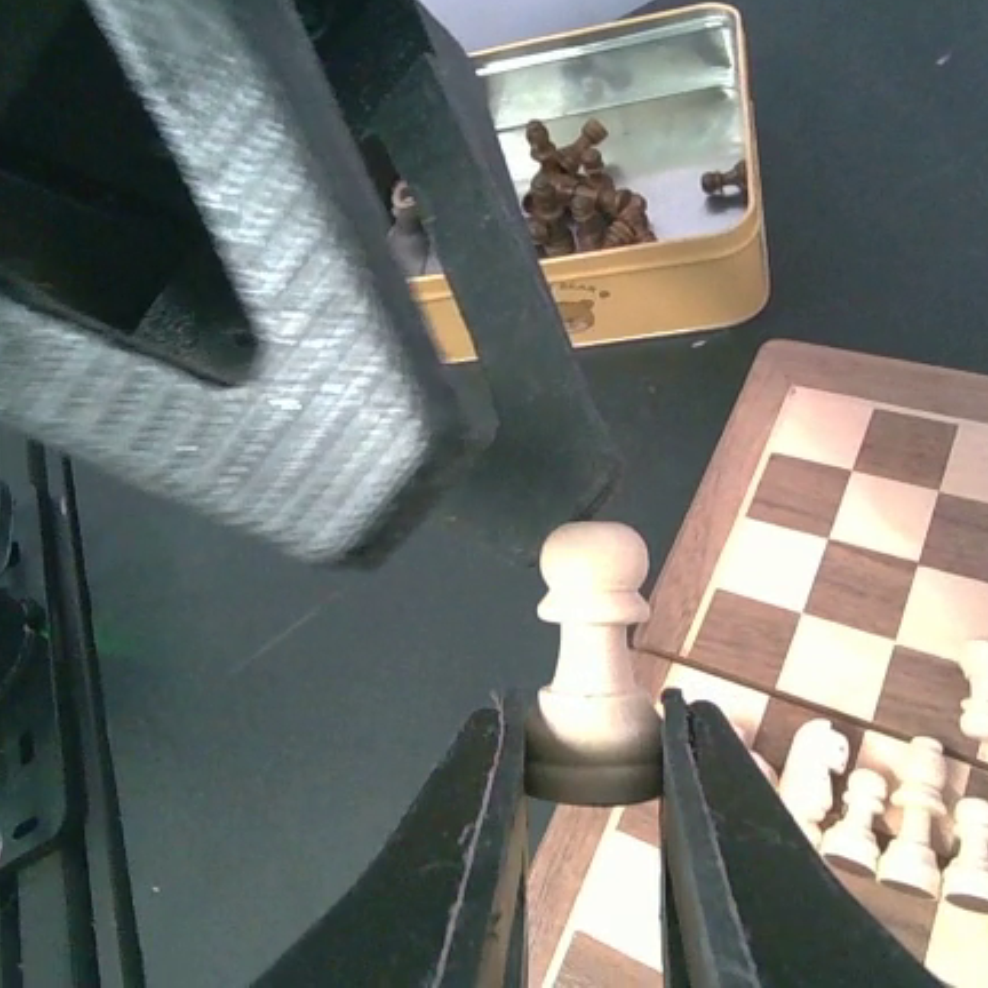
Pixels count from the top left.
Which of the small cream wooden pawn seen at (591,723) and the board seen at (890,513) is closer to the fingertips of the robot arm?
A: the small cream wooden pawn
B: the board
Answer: A
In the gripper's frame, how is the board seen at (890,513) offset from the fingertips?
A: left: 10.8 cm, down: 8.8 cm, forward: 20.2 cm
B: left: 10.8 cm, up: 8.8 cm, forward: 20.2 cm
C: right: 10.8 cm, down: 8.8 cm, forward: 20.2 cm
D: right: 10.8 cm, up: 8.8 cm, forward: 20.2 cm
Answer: C
